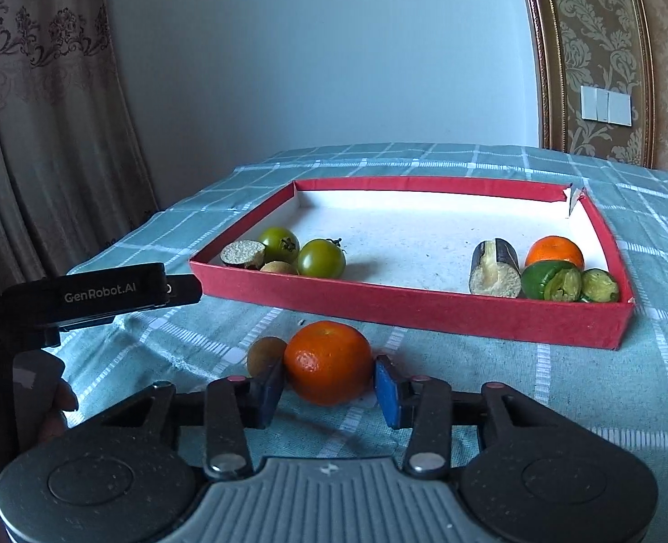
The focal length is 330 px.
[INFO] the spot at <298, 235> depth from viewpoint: 0.333m
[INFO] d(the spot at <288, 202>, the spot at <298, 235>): 0.066m
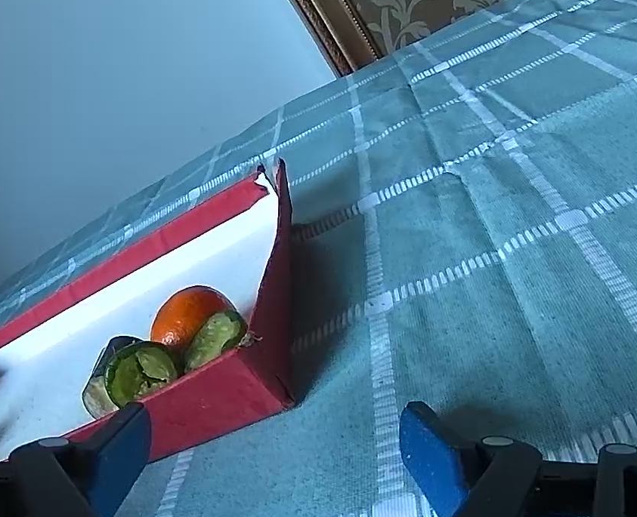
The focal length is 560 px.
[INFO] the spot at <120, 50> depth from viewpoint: 0.848m
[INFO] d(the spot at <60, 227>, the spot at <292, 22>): 0.540m
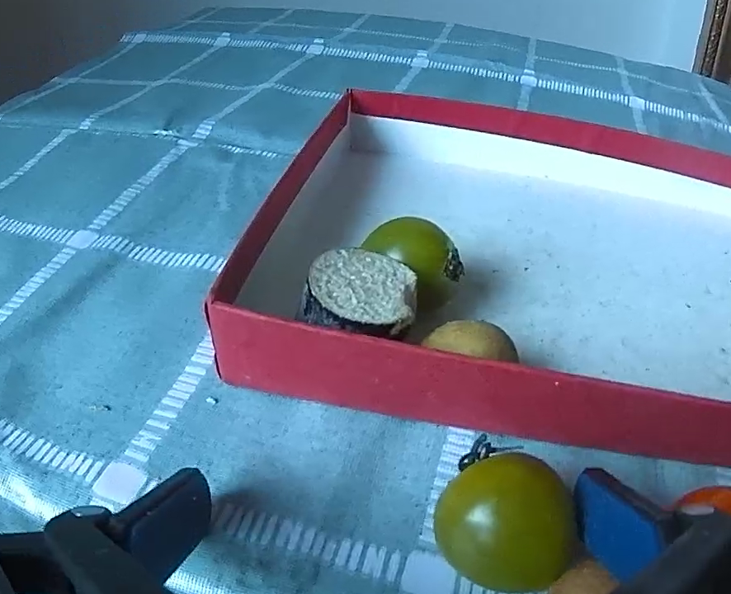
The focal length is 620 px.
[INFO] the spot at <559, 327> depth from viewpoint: 0.218m
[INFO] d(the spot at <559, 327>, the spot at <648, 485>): 0.071m
